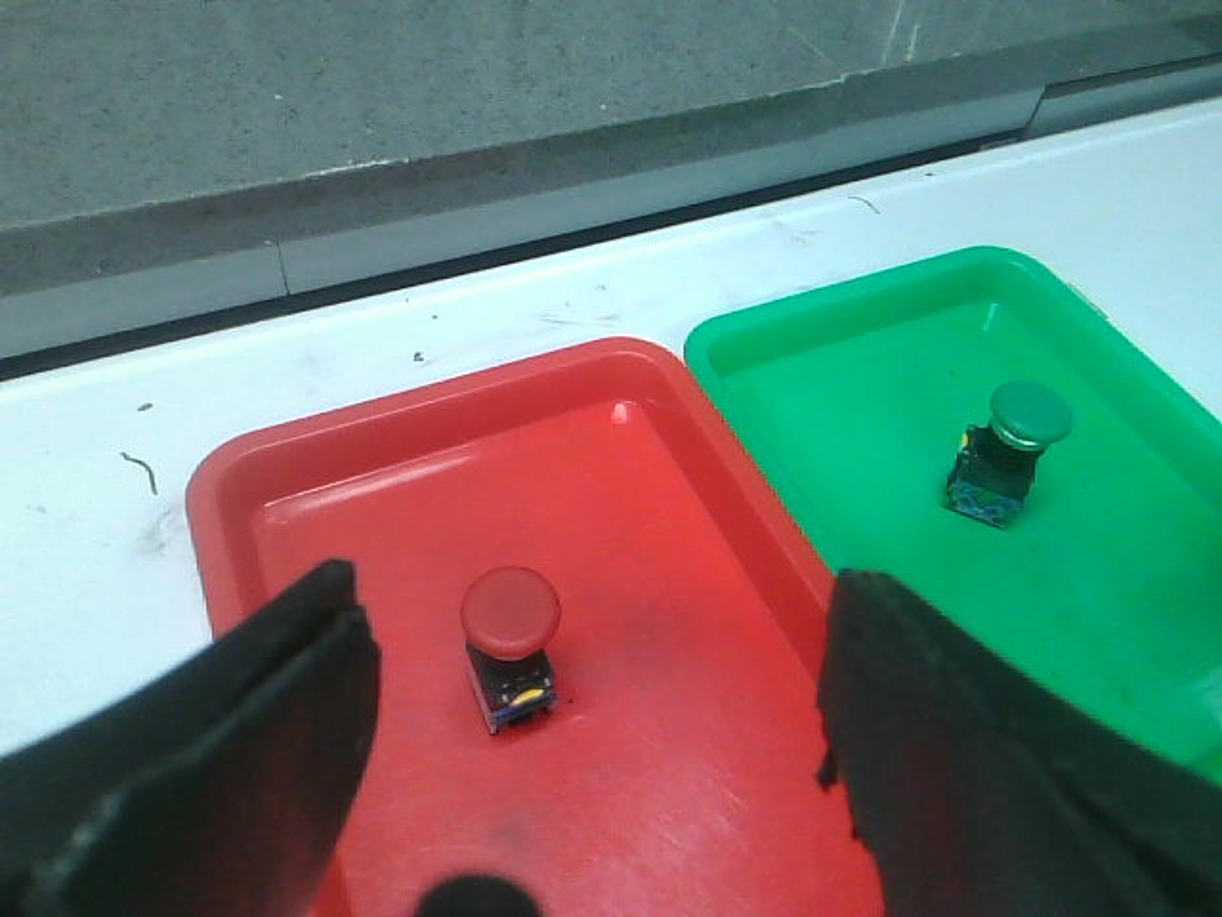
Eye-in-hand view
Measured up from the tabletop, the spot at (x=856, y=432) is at 0.0 centimetres.
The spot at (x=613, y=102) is 9.4 centimetres above the tabletop.
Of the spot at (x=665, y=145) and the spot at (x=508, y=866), the spot at (x=665, y=145) is higher.
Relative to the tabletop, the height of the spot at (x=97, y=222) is 9.1 centimetres.
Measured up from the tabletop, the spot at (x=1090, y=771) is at 32.3 centimetres.
